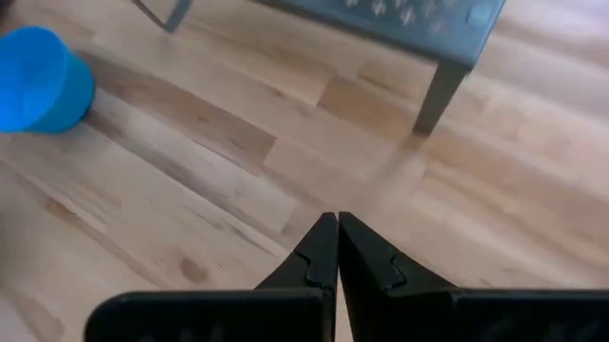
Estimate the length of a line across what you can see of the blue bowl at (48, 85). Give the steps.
Real span ≈ 11.1 cm
Opposite edges: (47, 29), (47, 132)
Span in pixels = 132 - 29 = 103 px
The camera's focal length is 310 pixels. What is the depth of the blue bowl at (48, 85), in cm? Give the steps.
Depth = focal length · real span / span in pixels = 310 · 11.1 / 103 = 33.4 cm
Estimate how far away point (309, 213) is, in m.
0.287
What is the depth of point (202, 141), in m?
0.322
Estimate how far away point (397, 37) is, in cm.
15.7
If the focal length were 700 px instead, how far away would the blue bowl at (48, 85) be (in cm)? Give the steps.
Depth = focal length · real span / span in pixels = 700 · 11.1 / 103 = 75.4 cm
